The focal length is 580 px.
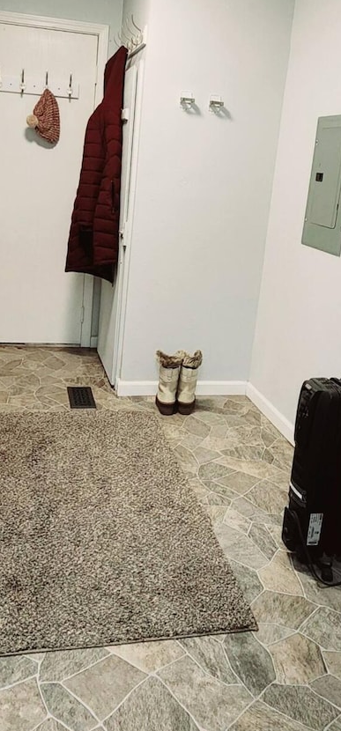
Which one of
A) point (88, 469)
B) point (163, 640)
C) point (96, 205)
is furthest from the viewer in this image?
point (96, 205)

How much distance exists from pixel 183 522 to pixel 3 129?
256cm

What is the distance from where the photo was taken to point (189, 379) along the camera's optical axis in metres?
3.15

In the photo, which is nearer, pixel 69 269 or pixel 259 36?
pixel 259 36

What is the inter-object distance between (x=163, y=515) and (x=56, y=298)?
1.99m

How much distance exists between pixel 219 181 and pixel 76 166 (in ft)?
3.55

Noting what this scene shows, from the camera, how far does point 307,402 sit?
1.96 m

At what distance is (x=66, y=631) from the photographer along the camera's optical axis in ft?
5.76

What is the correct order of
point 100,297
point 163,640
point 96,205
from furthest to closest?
point 100,297 > point 96,205 > point 163,640

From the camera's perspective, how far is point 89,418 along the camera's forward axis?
3013mm

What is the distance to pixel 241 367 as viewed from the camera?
11.4 ft

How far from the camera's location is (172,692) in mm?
1628

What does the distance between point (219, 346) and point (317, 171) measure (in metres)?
1.18

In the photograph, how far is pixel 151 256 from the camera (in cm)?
305

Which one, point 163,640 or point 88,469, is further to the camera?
point 88,469

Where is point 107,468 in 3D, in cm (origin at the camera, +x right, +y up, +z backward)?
(-28, -44, -259)

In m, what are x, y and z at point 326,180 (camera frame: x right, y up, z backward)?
(0.70, 0.84, -2.52)

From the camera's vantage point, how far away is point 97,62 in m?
3.37

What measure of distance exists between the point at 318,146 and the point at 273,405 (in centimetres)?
136

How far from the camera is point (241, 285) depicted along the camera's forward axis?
10.7 feet

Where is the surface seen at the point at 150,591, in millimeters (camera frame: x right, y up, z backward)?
(-66, -693, -1936)

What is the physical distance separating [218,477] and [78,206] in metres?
1.69

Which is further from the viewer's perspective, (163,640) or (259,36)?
(259,36)
